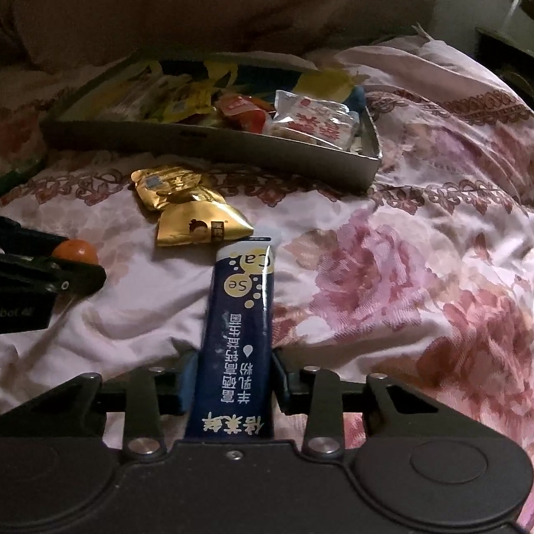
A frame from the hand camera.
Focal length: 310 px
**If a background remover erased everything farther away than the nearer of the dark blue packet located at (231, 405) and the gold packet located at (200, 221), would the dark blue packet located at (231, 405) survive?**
yes

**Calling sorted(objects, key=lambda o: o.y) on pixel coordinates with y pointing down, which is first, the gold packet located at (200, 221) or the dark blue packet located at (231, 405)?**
the gold packet

